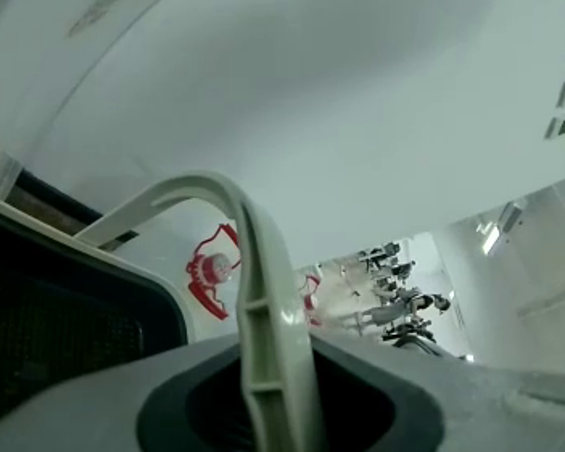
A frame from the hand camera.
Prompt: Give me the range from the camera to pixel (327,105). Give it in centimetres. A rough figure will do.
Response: 39 cm

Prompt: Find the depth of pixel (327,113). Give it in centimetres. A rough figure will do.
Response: 41 cm

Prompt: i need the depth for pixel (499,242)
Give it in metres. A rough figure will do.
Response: 3.25 m

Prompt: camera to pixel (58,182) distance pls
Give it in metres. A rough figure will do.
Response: 0.47 m

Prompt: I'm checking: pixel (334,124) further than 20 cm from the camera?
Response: yes

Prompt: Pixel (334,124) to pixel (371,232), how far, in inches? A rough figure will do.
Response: 18 in

